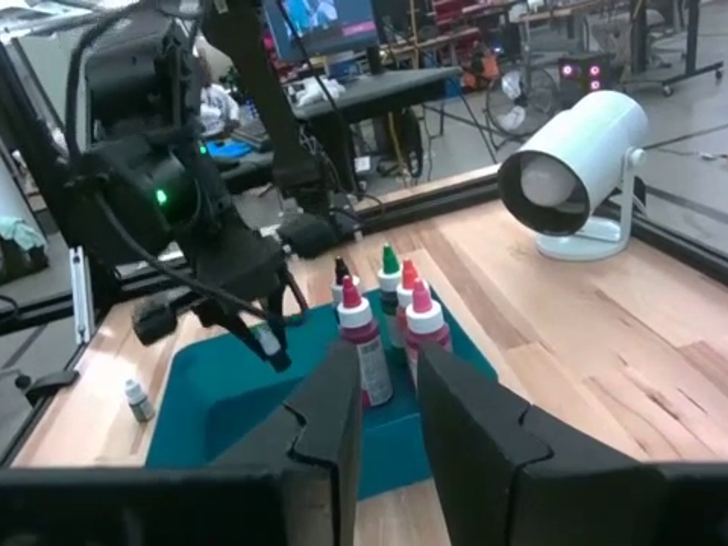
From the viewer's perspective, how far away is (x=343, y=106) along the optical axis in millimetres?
1318

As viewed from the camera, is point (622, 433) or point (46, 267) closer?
point (622, 433)

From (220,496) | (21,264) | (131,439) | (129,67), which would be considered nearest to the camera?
(220,496)

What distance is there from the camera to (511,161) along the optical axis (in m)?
0.55

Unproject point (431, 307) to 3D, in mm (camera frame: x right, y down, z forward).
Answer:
(51, 26, 375)

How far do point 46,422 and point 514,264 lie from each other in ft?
1.88

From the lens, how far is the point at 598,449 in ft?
0.20

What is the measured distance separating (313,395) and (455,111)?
473.2 centimetres

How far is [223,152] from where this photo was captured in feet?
4.36

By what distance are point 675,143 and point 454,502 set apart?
3954 mm

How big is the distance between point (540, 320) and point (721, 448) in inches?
7.48

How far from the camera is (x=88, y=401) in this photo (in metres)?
0.55

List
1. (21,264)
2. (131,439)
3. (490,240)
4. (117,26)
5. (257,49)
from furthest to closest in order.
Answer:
(21,264), (490,240), (257,49), (131,439), (117,26)

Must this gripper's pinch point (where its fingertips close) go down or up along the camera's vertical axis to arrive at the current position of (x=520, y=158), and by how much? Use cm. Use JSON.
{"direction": "up", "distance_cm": 14.5}

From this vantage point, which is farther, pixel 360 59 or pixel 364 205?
pixel 360 59

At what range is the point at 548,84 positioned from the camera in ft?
12.68

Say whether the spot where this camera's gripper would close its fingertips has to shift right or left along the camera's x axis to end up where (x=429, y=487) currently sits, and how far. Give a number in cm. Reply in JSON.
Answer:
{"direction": "right", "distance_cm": 4.1}

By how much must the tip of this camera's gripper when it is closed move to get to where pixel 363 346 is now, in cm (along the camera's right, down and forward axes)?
(-0.6, 4.1, 29.7)

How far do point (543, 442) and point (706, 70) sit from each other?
5.27 m

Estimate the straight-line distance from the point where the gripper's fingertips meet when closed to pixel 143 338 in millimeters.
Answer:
328

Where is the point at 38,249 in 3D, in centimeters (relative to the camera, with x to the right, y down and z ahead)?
(-253.5, -18.4, 369.4)

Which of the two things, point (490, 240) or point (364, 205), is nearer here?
point (490, 240)

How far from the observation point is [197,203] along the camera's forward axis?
0.36 meters

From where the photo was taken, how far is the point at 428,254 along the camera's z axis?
695mm

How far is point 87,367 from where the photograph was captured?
61.6cm

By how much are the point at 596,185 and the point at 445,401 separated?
50.2 centimetres

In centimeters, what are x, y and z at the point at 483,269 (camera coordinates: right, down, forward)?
(14.7, -0.5, 61.9)
